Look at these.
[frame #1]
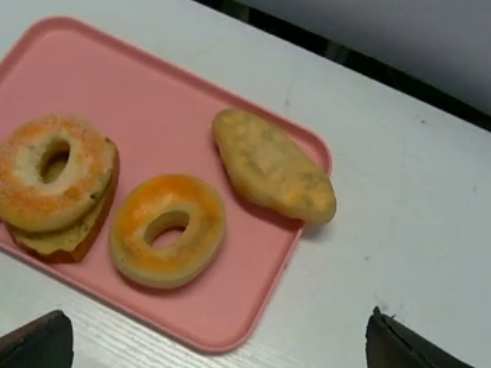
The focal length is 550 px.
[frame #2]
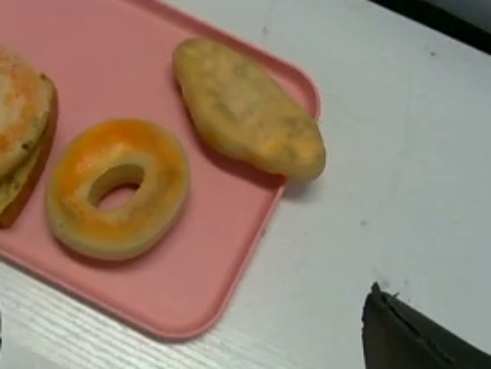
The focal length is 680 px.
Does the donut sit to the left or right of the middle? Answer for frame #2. left
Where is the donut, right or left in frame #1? left
